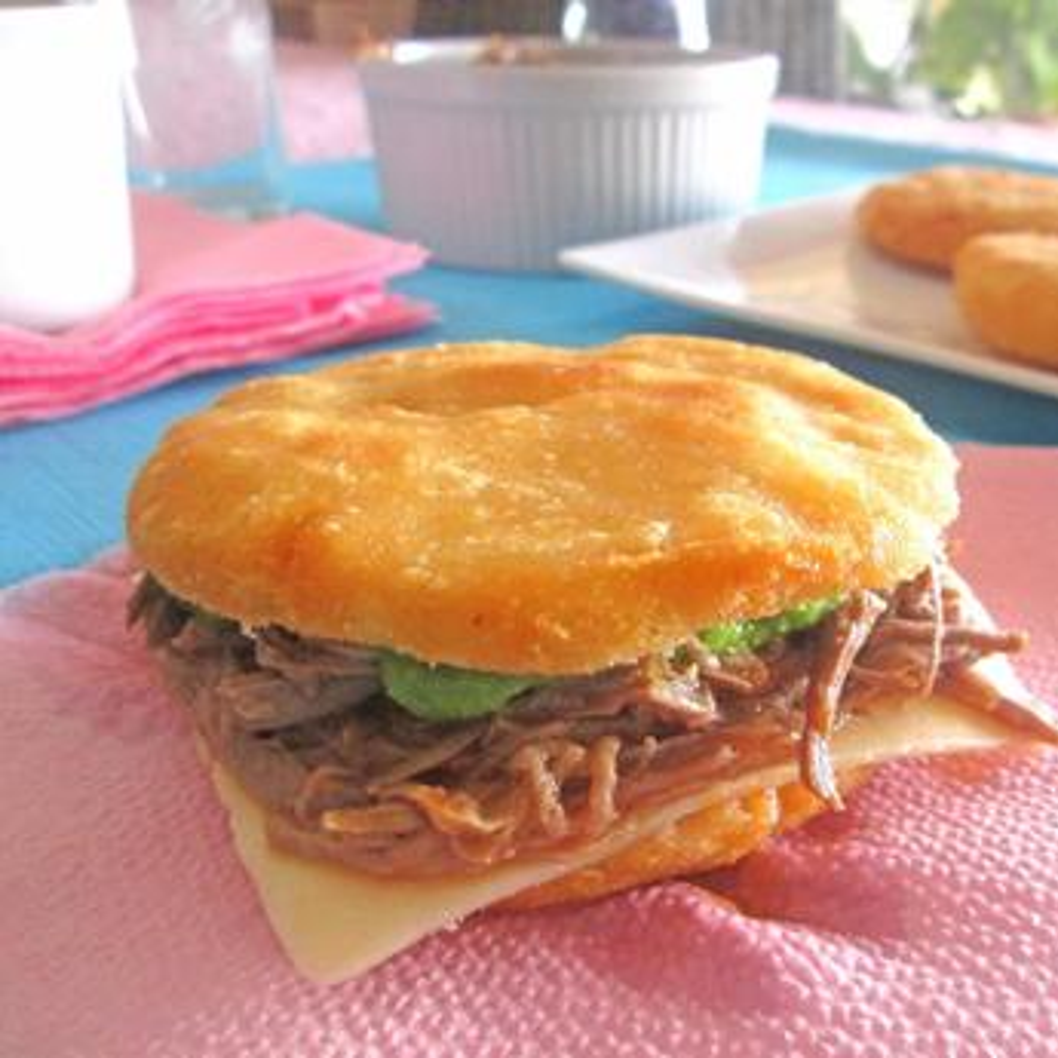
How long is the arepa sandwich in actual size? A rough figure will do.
about 10 cm
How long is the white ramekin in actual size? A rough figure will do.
about 10 cm
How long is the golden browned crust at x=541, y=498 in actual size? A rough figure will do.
about 10 cm
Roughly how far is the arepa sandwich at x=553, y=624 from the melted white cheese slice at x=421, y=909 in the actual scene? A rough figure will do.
about 4 cm
